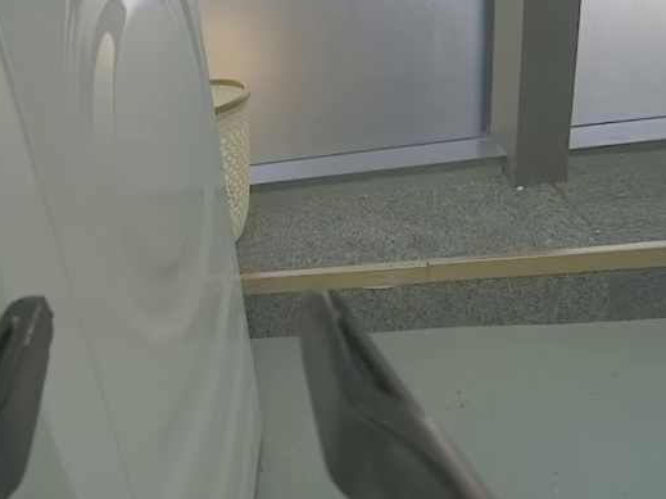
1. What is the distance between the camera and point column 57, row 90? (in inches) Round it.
Around 10 inches.
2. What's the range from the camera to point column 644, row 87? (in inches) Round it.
It's 50 inches away.
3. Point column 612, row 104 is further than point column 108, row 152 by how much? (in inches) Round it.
Point column 612, row 104 sits 38 inches further back.
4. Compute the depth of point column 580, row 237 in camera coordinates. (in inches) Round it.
Depth: 41 inches.
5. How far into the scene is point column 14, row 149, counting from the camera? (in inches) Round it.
It's about 9 inches away.
